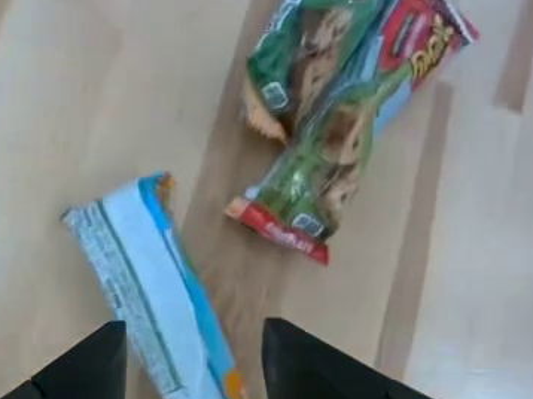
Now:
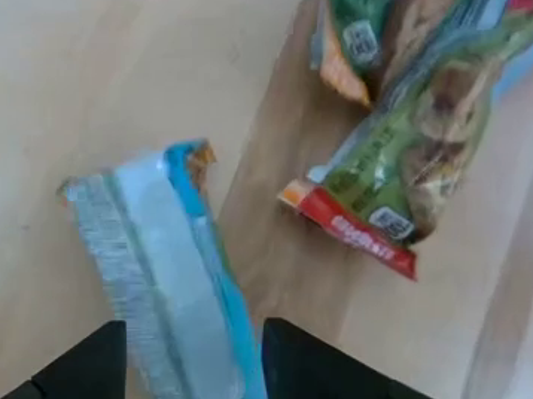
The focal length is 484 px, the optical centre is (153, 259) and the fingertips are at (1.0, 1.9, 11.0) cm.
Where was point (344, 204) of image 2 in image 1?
[274, 213]
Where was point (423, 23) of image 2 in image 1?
[318, 80]
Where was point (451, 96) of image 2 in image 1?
[341, 131]
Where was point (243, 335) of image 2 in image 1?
[205, 315]
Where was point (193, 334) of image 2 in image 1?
[169, 315]
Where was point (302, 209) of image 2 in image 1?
[242, 219]
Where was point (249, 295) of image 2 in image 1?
[208, 285]
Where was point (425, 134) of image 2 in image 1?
[324, 159]
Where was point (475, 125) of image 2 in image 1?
[361, 151]
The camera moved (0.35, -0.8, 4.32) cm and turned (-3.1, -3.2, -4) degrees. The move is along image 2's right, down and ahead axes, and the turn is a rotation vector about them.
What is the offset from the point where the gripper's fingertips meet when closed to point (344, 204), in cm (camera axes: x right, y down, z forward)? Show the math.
Same point in image 1: (274, 213)
Lens distortion: small
Corrected for the turn = (274, 213) rotated by (3.1, 3.2, 4) degrees = (308, 195)
Parallax in x = 308 - 344 = -36 px
Pixels from centre = 308 - 153 = 155 px
Depth = (focal length × move right - pixels from centre × move ahead) / parallax = (484 × 0.35 - 155 × 4.32) / (-36) = (169.4 - 669.6) / (-36) = -500.2 / (-36) = 13.9 cm
Right of the camera = (x - centre x) × depth / focal length = (344 - 153) × 13.9 / 484 = 5.5 cm
Down from the camera = (y - centre y) × depth / focal length = (204 - 259) × 13.9 / 484 = -1.6 cm
Offset = (right, down, depth) - fingertips = (5.5, -1.6, 13.9) - (1.0, 1.9, 11.0) = (4.5, -3.5, 2.9) cm
Is that point where the fingertips would close? no
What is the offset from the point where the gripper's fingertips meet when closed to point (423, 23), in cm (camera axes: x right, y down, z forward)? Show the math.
Same point in image 1: (318, 80)
Lens distortion: small
Corrected for the turn = (318, 80) rotated by (3.1, 3.2, 4) degrees = (366, 59)
Parallax in x = 366 - 423 = -57 px
Pixels from centre = 366 - 153 = 213 px
Depth = (focal length × move right - pixels from centre × move ahead) / parallax = (484 × 0.35 - 213 × 4.32) / (-57) = (169.4 - 920.16) / (-57) = -750.76 / (-57) = 13.2 cm
Right of the camera ≈ 7.5 cm
Down from the camera ≈ -6.5 cm
Offset = (right, down, depth) - fingertips = (7.5, -6.5, 13.2) - (1.0, 1.9, 11.0) = (6.5, -8.4, 2.2) cm
Is that point where the fingertips would close? no
